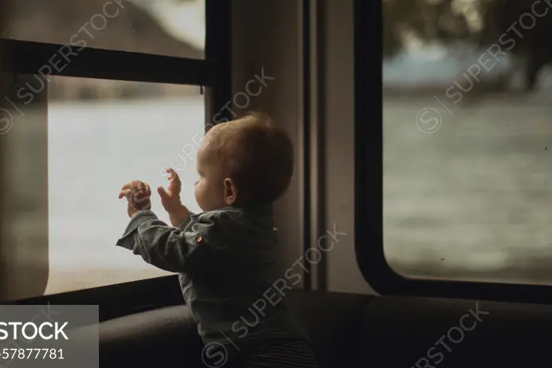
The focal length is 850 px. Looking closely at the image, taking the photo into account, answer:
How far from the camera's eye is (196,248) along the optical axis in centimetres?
190

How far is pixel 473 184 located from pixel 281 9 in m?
0.83

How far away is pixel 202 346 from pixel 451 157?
3.39ft

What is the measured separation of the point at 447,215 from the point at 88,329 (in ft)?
4.03

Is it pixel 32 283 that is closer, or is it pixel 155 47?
pixel 32 283

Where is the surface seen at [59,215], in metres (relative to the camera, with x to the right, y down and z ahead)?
(-0.52, 0.08, 2.04)

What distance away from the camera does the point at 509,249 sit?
8.27 feet

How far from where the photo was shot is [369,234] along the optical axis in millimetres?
2661

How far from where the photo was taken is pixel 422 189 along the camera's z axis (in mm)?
2643

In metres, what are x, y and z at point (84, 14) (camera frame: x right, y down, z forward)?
(-0.48, -0.43, 2.13)

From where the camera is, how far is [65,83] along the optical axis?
205cm

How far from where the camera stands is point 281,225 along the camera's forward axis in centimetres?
280

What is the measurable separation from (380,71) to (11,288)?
135 cm

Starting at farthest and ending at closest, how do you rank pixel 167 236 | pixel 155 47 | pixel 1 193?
pixel 155 47
pixel 167 236
pixel 1 193

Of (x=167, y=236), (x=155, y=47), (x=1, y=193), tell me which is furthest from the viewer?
(x=155, y=47)

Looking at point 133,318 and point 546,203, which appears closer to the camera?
point 133,318

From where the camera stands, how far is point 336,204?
8.82ft

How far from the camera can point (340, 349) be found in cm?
225

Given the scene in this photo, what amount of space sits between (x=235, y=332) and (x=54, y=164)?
1.94 ft

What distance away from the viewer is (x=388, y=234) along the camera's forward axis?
267cm

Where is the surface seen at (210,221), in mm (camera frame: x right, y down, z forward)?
(-152, 86, 1965)

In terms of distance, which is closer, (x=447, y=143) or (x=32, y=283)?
(x=32, y=283)

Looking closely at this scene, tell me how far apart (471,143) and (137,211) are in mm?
1101
